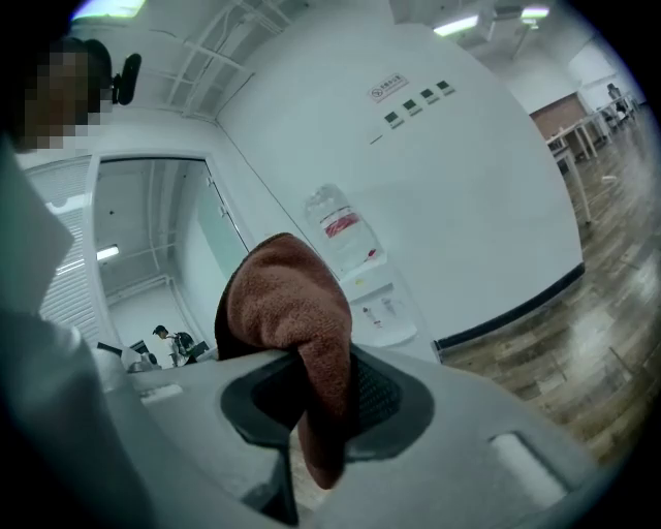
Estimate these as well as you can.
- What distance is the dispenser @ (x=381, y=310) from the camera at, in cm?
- Looks like 73.2 centimeters.
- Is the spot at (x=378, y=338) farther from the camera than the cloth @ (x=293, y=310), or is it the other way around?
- The farther one is the spot at (x=378, y=338).
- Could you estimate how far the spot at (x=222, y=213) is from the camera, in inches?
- It's roughly 40.7 inches from the lens.
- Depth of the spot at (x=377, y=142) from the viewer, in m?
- Somewhere near 0.713 meters.
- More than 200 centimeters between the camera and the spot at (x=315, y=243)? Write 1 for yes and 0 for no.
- 0
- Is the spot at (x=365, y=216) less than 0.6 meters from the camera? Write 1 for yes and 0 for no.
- 0
